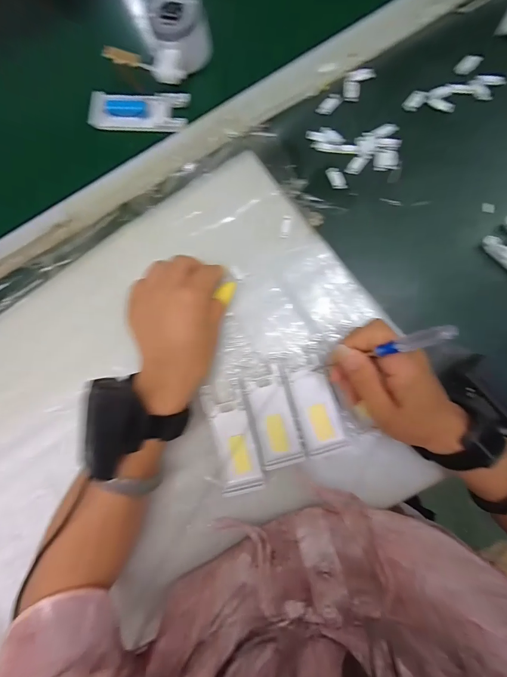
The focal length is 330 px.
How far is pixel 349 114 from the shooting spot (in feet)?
1.188

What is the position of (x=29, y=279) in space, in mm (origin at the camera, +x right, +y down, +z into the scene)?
(-247, -66, 369)

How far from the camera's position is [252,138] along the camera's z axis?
36.1 centimetres

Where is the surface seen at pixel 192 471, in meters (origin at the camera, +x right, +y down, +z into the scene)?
(-0.059, 0.128, 0.319)

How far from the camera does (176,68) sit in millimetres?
355

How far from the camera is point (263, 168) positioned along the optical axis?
1.170ft

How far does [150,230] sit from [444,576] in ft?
1.298

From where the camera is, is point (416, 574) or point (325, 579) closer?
point (416, 574)

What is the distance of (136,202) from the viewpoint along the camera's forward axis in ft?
1.192

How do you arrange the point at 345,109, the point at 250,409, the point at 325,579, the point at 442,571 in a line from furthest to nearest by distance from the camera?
the point at 345,109 → the point at 250,409 → the point at 325,579 → the point at 442,571

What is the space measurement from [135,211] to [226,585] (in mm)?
365

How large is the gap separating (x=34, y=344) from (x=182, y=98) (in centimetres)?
31.8

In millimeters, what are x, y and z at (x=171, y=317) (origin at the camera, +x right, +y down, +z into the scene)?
(-66, -17, 270)

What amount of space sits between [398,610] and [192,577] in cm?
16.9

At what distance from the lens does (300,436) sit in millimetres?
322

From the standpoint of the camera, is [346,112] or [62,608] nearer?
[62,608]

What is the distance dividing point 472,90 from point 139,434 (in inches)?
18.66

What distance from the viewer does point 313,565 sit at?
26.3cm

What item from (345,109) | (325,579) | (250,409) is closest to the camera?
(325,579)

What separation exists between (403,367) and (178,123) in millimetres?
347

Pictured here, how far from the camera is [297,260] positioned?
1.129 ft

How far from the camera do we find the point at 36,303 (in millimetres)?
369

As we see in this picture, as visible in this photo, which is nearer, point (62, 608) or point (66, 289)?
point (62, 608)
